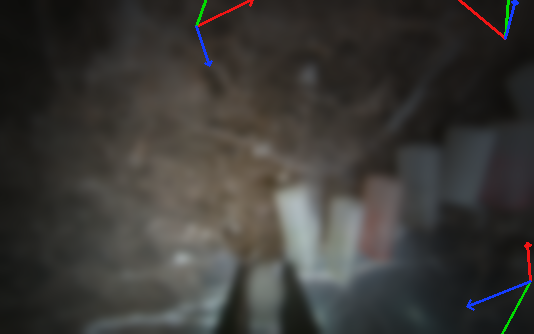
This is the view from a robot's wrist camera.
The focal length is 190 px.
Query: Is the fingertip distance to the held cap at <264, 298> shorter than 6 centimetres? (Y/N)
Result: Y
